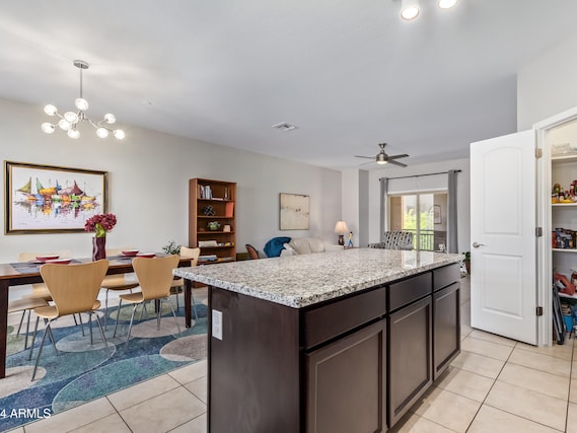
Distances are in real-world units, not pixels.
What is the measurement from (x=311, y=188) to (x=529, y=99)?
5.22 meters

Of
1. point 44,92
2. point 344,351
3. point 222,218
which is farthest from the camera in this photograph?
point 222,218

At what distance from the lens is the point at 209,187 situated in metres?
5.49

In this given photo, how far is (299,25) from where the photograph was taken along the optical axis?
2.29 metres

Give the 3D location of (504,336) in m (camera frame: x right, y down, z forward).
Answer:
(2.14, 1.18, 2.94)

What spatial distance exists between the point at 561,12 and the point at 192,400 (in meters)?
3.69

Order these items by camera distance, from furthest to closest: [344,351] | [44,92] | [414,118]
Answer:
[414,118]
[44,92]
[344,351]

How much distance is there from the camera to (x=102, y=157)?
176 inches

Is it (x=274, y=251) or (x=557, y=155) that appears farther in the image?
(x=274, y=251)

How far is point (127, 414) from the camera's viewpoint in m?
1.91

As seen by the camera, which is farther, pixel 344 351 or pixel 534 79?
pixel 534 79

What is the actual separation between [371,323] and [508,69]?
2932 millimetres

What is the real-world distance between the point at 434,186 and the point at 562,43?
200 inches

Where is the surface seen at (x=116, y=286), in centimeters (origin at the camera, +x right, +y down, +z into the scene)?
(-192, 78, 354)

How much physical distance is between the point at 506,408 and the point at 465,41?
2671 mm

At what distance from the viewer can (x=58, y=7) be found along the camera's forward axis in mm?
2154

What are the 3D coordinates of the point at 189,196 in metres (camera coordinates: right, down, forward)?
(-1.71, -0.35, 5.41)

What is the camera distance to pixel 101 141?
4476 mm

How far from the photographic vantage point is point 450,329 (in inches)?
87.6

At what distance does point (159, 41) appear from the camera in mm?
2515

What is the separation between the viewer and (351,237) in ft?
27.2

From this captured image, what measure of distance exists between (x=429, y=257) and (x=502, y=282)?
123cm

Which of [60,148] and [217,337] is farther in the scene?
[60,148]
